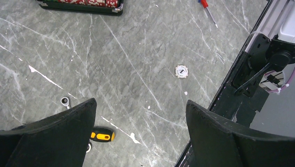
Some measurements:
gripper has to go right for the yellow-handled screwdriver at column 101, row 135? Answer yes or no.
no
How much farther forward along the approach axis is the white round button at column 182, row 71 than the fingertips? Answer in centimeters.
Along the tool axis, the white round button at column 182, row 71 sits beyond the tool tip by 20.5 centimeters.
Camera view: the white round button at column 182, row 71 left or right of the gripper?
Horizontally, the white round button at column 182, row 71 is offset from the gripper to the right.
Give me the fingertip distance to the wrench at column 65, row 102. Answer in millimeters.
The gap from the gripper tips to the wrench at column 65, row 102 is around 280 millimeters.
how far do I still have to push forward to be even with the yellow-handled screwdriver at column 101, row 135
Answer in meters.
Measured along the approach axis, the fingertips are short of the yellow-handled screwdriver at column 101, row 135 by 0.039 meters.
